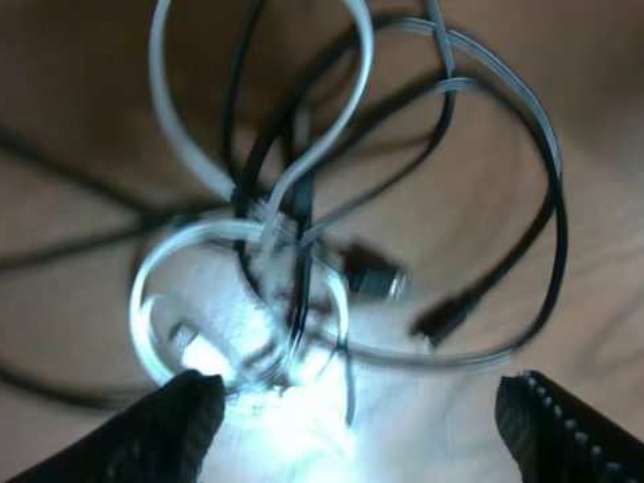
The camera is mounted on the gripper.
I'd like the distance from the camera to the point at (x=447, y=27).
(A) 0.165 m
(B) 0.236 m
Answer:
(A)
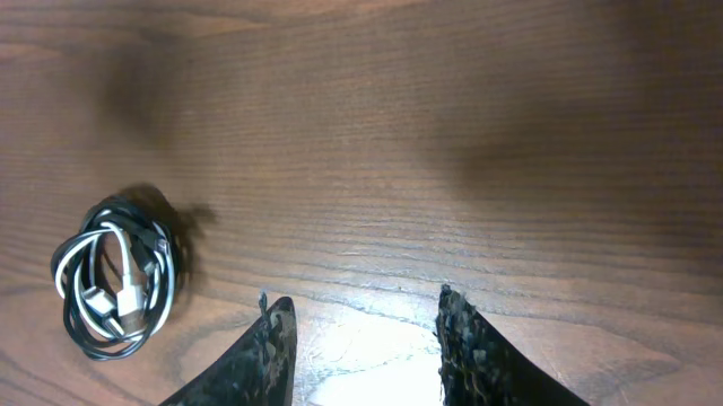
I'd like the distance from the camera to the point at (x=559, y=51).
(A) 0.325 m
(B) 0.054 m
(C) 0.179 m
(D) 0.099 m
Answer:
(C)
